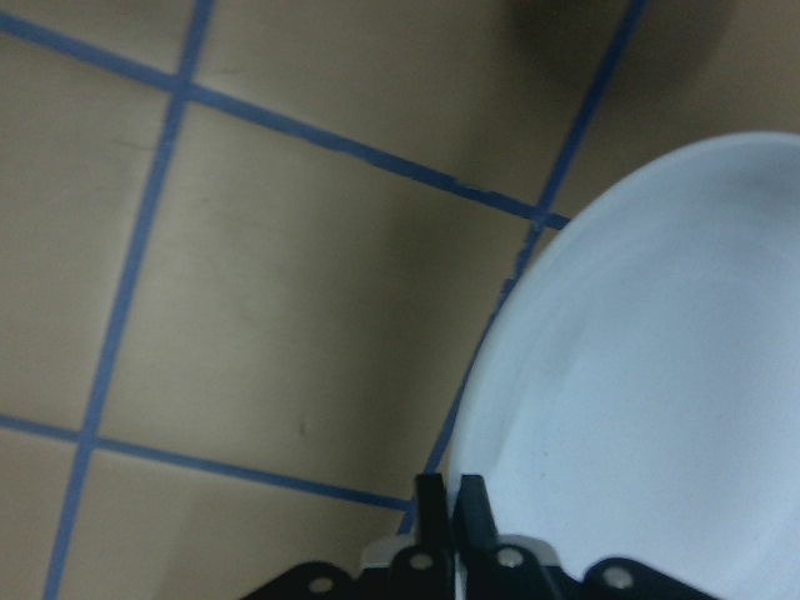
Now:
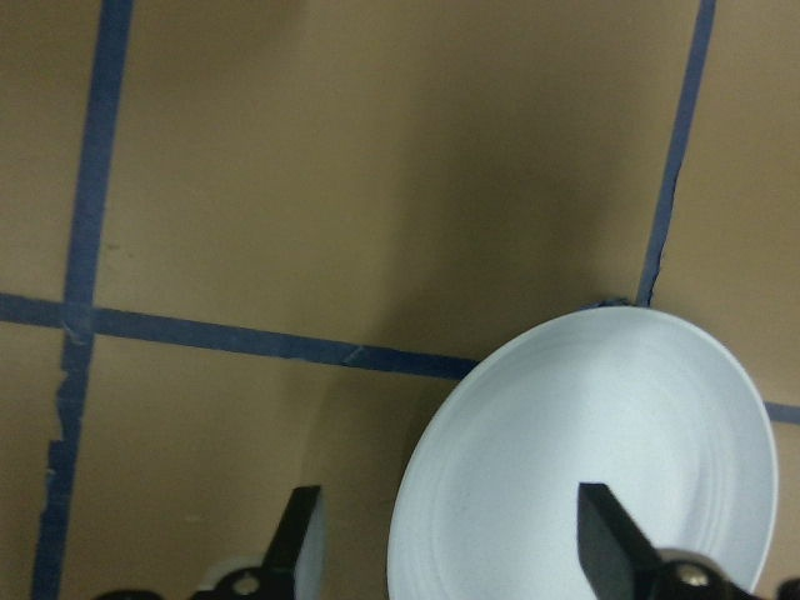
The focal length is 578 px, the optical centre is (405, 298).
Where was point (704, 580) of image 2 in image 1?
on the gripper
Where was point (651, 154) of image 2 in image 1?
out of view
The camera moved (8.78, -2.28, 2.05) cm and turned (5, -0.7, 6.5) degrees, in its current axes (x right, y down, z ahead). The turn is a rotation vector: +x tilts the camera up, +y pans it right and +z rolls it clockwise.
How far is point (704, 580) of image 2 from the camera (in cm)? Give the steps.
In image 1: it moves with the camera, so can't triangulate
Estimated depth ≈ 11.1 cm
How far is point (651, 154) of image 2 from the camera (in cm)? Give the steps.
In image 1: out of view, so can't triangulate
Estimated depth ≈ 28.3 cm
